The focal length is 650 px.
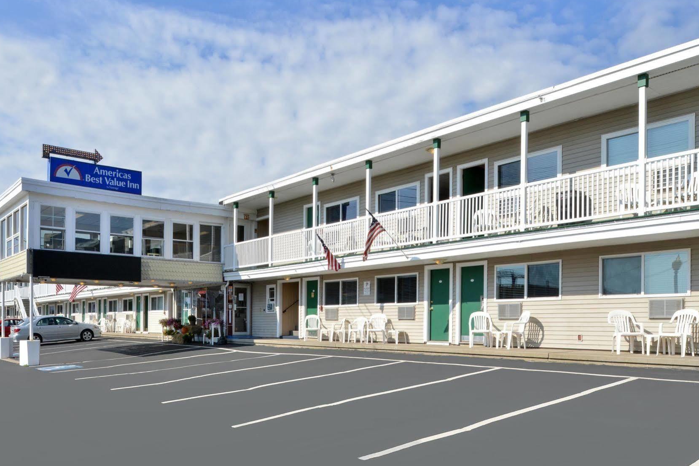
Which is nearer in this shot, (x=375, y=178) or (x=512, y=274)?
(x=512, y=274)

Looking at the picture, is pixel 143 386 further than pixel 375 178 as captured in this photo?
No

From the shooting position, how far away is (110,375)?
15.6m

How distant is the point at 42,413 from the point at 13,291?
58.0 metres

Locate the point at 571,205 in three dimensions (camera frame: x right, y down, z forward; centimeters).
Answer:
(482, -60, 1441)

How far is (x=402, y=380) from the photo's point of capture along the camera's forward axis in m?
12.0

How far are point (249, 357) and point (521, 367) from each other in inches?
310

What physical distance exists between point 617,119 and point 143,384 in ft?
39.7

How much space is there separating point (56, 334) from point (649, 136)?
27987 mm

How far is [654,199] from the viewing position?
1332 cm

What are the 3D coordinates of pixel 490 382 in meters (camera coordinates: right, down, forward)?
(2.35, 2.50, 11.14)

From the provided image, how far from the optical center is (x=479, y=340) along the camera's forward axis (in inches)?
693

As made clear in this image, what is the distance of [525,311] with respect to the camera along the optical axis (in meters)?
16.6

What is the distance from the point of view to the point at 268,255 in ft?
77.1

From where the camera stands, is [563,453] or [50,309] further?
[50,309]

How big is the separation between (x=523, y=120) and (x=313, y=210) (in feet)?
32.1

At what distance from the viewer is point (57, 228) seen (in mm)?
21215

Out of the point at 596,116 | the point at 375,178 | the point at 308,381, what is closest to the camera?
the point at 308,381

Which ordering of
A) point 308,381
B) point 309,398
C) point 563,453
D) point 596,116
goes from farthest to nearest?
point 596,116 → point 308,381 → point 309,398 → point 563,453

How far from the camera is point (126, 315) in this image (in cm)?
3982

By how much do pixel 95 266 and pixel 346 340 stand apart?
8827 millimetres

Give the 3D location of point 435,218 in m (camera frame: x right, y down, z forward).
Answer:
(2.23, -0.37, 17.19)

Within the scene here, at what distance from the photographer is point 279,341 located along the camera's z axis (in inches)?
879
